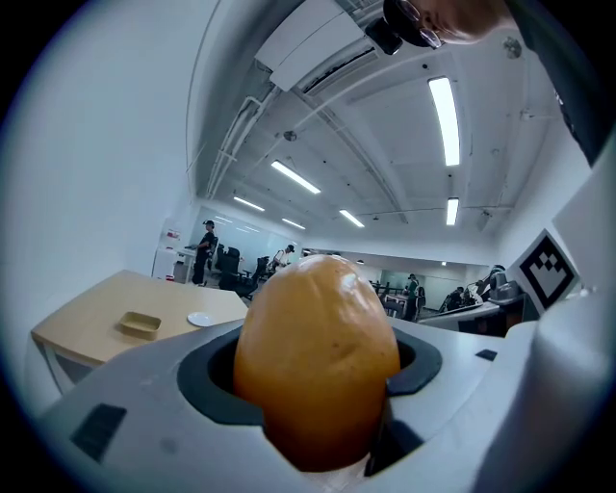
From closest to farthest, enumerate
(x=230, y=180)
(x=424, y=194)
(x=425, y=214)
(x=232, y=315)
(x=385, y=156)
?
(x=232, y=315)
(x=385, y=156)
(x=424, y=194)
(x=425, y=214)
(x=230, y=180)

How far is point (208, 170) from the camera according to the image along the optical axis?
348.3 centimetres

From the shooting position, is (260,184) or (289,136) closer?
(289,136)

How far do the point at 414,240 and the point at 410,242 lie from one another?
142mm

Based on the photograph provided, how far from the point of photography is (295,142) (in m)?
2.65

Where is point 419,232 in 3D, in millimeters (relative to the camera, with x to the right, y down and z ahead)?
(3603, -481, 4137)

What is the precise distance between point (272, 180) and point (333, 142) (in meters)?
2.58

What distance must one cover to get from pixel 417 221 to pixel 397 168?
263.7cm

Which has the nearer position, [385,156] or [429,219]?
[385,156]

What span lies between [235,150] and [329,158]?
1933 mm

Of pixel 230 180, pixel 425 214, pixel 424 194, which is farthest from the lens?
pixel 230 180

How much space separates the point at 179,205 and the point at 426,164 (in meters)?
4.67

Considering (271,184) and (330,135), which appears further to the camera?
(271,184)

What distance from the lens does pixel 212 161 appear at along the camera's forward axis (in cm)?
306.8

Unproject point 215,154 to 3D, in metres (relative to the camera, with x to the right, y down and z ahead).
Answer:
(-2.300, -2.260, 2.839)

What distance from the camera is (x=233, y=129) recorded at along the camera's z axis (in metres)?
1.53

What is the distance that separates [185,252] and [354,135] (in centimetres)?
396.4

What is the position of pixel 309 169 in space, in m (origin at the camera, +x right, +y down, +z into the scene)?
(-0.004, -1.998, 3.513)

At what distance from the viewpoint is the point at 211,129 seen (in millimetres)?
1769

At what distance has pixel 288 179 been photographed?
4.20 meters

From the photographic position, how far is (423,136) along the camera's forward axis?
1.55 metres

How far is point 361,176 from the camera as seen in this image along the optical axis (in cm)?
322.0

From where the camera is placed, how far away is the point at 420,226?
13.565ft
